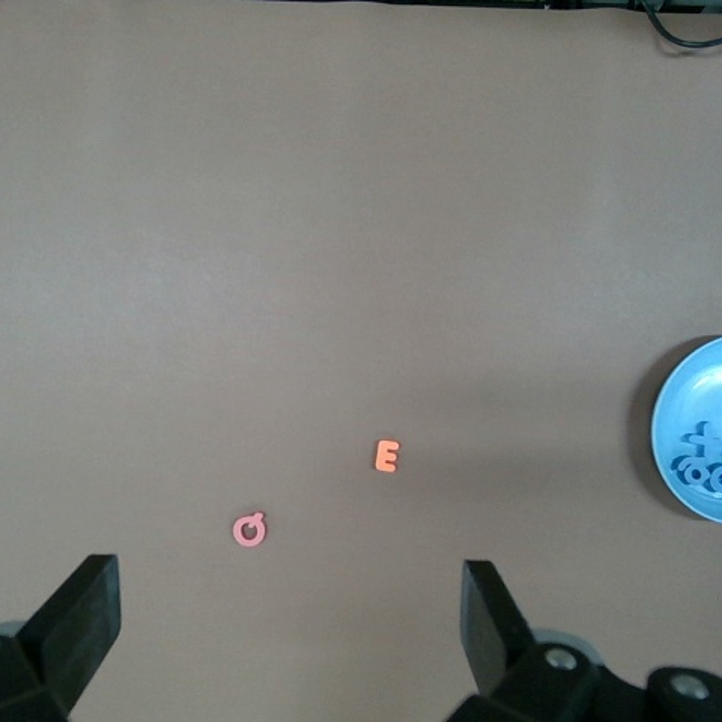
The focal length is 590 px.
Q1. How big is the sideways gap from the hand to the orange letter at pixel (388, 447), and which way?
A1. 7.2 centimeters to the right

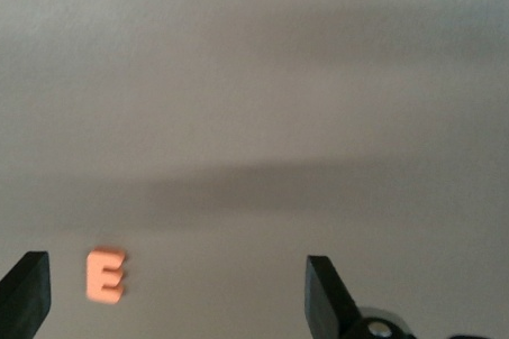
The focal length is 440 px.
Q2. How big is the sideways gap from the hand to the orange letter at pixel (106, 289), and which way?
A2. 5.0 centimeters to the left

